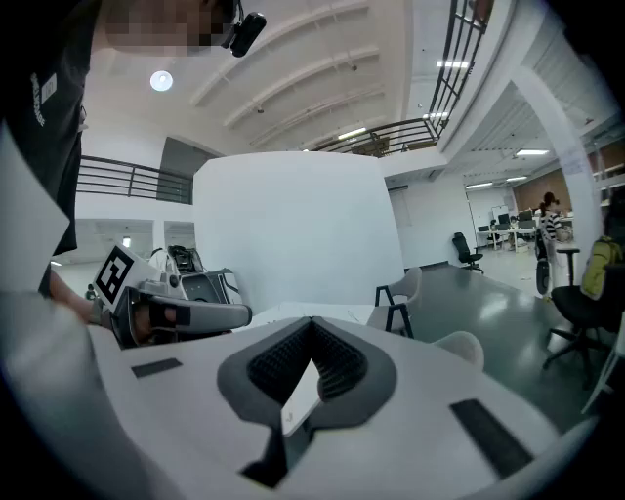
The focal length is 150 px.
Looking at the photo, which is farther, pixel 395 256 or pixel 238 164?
pixel 238 164

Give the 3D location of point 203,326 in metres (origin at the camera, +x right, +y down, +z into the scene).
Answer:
(-0.096, 0.070, 0.102)

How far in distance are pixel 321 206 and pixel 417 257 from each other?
11.524 feet

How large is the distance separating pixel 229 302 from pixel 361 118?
740.1 centimetres

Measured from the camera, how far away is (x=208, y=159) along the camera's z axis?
4.184 metres

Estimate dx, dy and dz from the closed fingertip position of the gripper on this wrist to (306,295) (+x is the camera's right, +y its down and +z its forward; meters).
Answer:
(-0.088, 0.590, 1.788)

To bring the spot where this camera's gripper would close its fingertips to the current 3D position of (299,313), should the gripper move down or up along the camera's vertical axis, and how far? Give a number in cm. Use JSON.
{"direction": "down", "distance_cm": 35.2}

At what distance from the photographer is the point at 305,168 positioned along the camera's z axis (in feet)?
5.887

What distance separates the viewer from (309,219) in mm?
1818

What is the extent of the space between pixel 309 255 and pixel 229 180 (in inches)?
80.66

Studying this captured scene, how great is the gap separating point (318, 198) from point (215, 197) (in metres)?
2.143

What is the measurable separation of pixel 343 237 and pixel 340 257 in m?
0.233

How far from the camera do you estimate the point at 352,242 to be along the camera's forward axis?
5.462 ft

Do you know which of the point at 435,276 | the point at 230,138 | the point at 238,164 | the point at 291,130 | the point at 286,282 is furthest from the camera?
the point at 291,130

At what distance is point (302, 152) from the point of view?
1.791 meters

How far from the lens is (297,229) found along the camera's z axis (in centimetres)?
187.9

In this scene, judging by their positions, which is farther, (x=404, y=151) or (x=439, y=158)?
(x=404, y=151)

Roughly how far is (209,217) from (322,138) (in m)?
5.626

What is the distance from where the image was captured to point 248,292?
2.242 meters

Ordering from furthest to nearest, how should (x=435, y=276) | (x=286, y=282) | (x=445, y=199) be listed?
(x=445, y=199)
(x=435, y=276)
(x=286, y=282)

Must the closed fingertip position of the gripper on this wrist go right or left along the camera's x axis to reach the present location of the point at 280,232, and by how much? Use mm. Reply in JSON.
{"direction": "left", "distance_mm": 435}

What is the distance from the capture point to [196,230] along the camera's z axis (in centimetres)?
279.8

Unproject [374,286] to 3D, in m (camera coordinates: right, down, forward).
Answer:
(0.709, 0.460, 1.602)

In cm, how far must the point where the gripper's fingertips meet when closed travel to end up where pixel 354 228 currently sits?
163.8

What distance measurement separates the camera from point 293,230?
1.902 m

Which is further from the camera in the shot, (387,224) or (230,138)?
(230,138)

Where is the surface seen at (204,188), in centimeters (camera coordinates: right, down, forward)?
(-236.9, -126.6, 266.0)
